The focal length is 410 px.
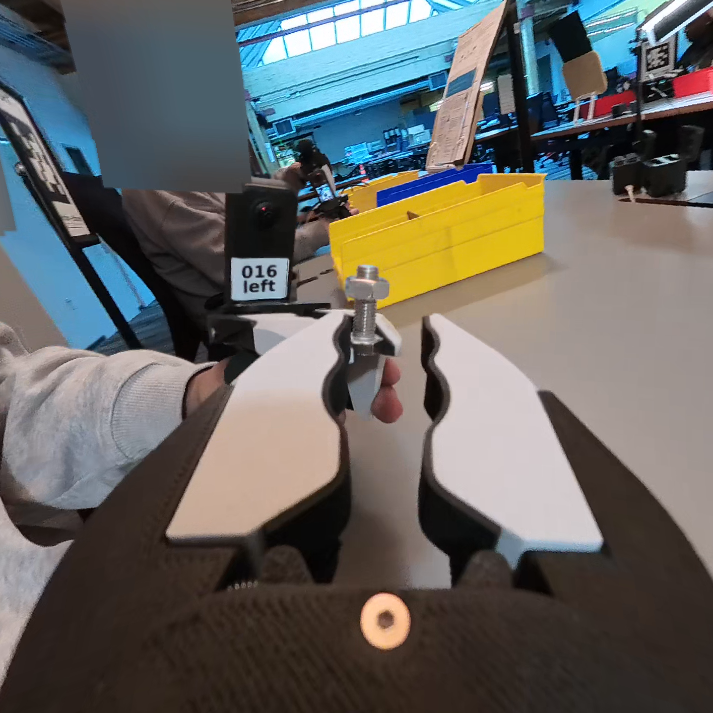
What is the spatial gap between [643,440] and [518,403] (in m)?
0.192

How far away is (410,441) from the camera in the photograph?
0.962ft

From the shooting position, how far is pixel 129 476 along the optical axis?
7.8 centimetres

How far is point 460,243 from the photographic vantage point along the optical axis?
1.693 ft

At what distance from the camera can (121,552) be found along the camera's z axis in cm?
6.5

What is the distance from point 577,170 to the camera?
9.723 feet

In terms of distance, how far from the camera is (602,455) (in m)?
0.076

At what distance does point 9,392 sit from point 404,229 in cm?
40.8

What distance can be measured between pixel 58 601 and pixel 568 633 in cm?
6.7

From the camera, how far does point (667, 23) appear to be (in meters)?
1.608

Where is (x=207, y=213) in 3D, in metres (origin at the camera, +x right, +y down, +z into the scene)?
(-0.347, -0.345, 0.988)

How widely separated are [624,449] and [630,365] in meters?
0.089

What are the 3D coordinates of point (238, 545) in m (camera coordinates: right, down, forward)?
(-0.018, 0.029, 0.066)

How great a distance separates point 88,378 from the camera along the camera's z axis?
1.100 ft

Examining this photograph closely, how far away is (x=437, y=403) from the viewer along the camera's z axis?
3.98 inches

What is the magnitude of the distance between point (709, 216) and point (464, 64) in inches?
42.73

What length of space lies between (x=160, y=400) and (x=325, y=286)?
48.4 centimetres

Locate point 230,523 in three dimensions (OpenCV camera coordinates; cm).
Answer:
(-2.0, 2.7, 6.9)
